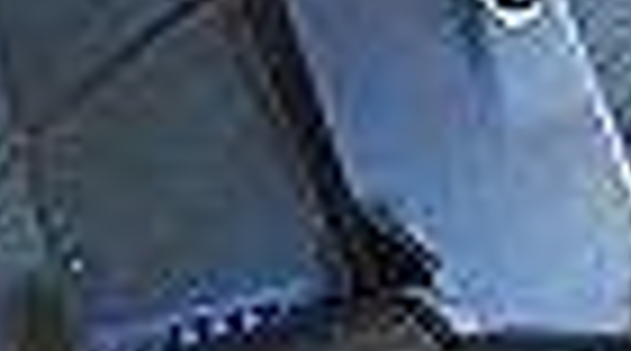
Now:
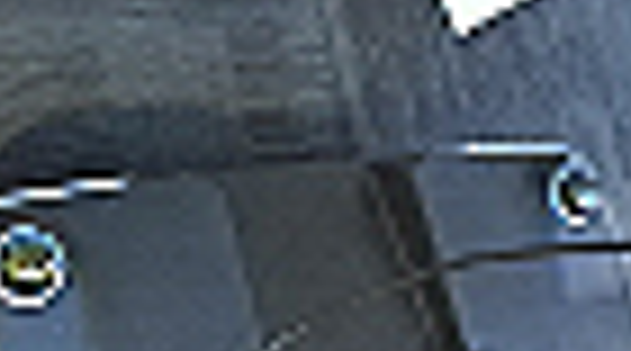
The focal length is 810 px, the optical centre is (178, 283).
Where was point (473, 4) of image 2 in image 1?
out of view
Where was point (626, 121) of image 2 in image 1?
out of view
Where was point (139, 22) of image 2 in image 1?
out of view
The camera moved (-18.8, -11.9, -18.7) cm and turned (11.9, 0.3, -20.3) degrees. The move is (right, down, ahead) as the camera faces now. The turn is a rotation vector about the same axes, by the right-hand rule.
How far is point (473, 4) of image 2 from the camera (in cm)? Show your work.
Match in image 1: out of view, so can't triangulate
Depth ≈ 101.8 cm
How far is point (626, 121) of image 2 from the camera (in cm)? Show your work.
Match in image 1: out of view, so can't triangulate
Depth ≈ 126.1 cm
